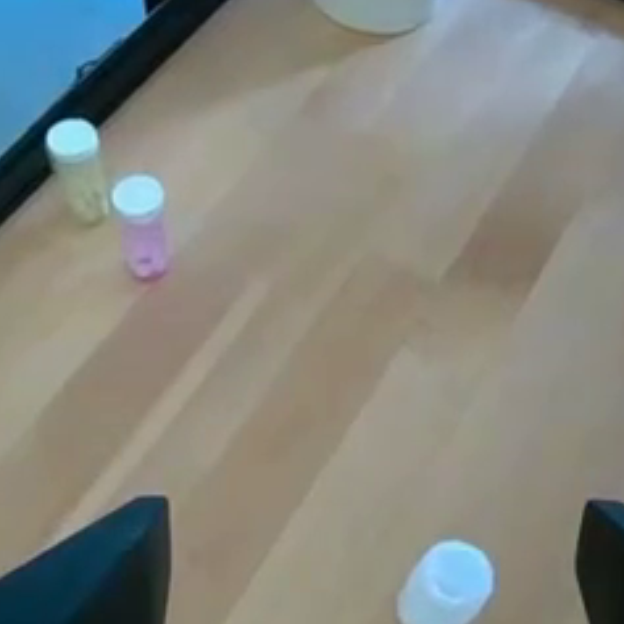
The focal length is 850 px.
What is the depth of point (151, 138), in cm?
54.9
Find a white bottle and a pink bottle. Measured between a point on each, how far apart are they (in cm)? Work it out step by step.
White bottle: at (451, 580), depth ≈ 35.5 cm
Pink bottle: at (140, 198), depth ≈ 44.3 cm
Gap in the image plane ≈ 23.1 cm
Depth gap = 44.3 - 35.5 = 8.8 cm
Straight-line distance = √(gap in the image plane² + depth gap²) = √(23.1² + 8.8²) = 24.7 cm
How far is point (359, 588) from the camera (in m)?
0.416
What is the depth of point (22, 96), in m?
1.759
